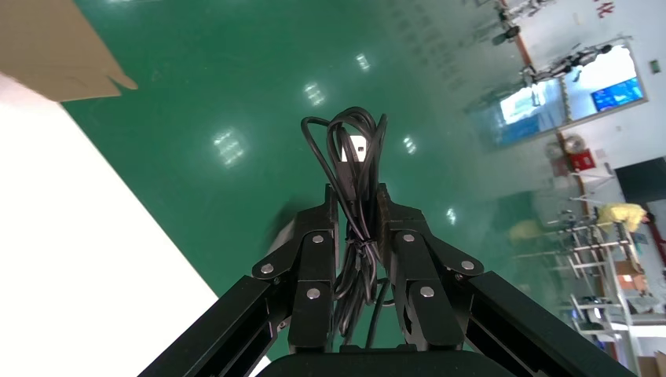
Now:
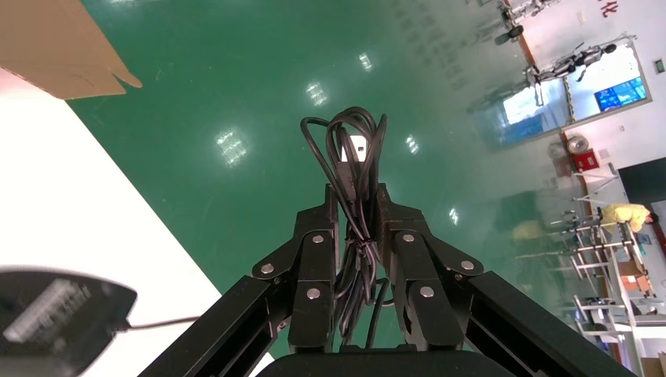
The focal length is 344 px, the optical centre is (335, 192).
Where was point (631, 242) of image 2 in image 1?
[627, 241]
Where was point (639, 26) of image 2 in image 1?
[636, 26]
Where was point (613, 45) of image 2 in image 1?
[609, 46]
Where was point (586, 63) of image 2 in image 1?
[582, 63]
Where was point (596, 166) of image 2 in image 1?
[592, 165]
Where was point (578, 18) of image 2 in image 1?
[574, 19]
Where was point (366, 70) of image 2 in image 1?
[363, 70]
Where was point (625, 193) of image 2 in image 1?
[622, 193]
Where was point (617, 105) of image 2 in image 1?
[614, 105]
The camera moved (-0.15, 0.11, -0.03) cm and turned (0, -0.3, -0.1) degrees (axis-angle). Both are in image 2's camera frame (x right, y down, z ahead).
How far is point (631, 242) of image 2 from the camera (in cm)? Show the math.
Match in image 1: (627, 241)
Lens distortion: small
Without the rotation = (627, 241) rotated by (0, 0.3, 0.1) degrees = (630, 242)
Shift in x = 630 - 631 = -1 px, too small to triangulate
Depth by eye ≈ 285.4 cm
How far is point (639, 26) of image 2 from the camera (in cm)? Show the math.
Match in image 1: (636, 26)
Lens distortion: small
Without the rotation = (636, 26) rotated by (0, 0.3, 0.1) degrees = (639, 26)
Shift in x = 639 - 639 = 0 px, too small to triangulate
Depth by eye ≈ 301.7 cm
